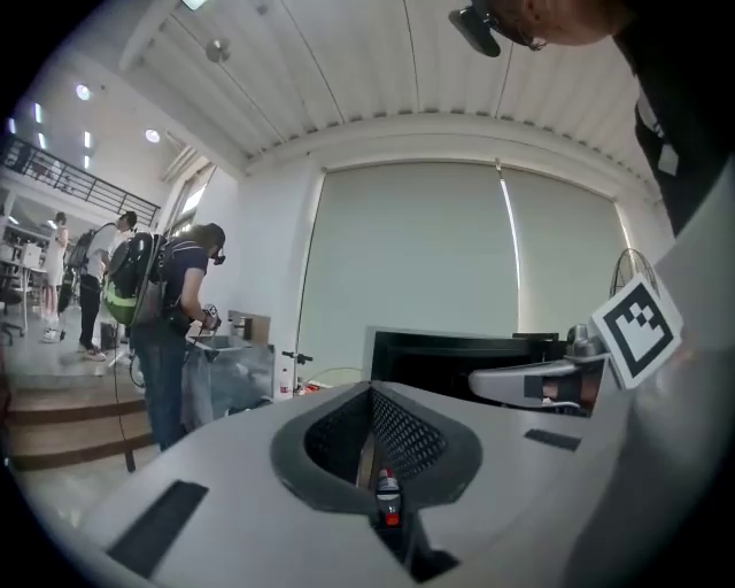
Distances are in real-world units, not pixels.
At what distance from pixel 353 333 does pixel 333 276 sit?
49.7 centimetres

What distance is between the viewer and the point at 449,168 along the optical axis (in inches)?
49.48

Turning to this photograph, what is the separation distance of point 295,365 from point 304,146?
2.082 m

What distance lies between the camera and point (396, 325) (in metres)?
1.248

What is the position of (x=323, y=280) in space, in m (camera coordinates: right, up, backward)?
(-0.371, 0.117, -1.438)

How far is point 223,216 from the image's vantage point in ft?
5.479

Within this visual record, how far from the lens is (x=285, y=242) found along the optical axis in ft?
4.368

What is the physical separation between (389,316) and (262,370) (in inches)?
40.17

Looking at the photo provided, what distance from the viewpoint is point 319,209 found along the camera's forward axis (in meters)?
1.538

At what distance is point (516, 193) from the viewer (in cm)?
109.1

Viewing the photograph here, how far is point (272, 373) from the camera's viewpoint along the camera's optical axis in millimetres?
1181

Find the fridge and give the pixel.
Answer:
(459,350)

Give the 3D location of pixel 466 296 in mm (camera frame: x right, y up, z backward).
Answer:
(710, -16, -1136)

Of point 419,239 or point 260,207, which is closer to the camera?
point 419,239

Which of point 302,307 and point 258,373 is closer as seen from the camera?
point 258,373

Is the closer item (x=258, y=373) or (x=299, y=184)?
(x=258, y=373)

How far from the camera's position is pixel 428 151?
48.14 inches

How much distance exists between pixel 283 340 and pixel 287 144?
203.2cm
